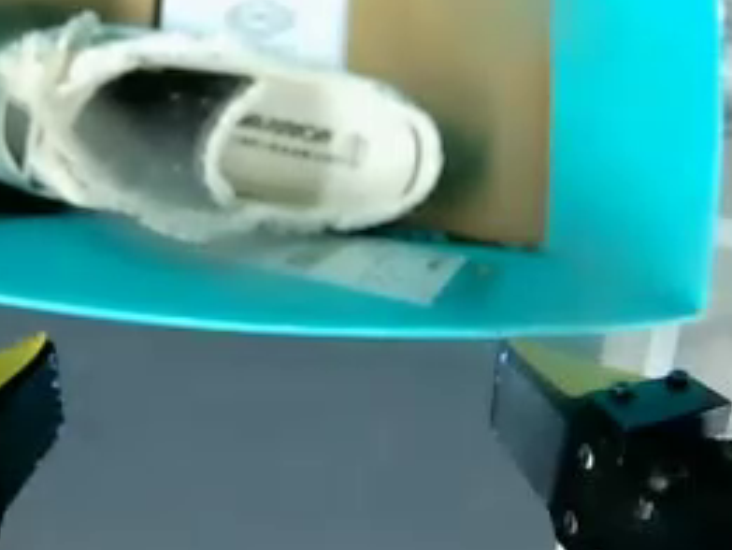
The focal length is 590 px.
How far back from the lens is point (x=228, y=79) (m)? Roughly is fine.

About 0.27m from the camera.

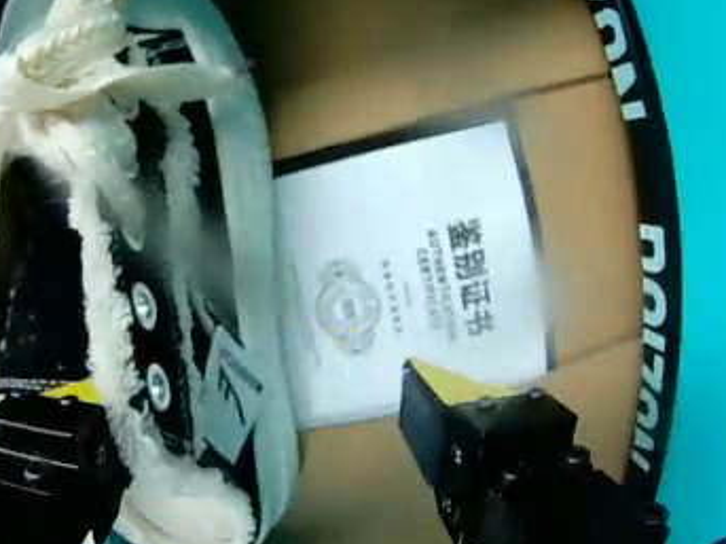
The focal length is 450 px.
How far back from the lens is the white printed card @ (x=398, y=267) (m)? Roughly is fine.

About 0.17m from the camera.

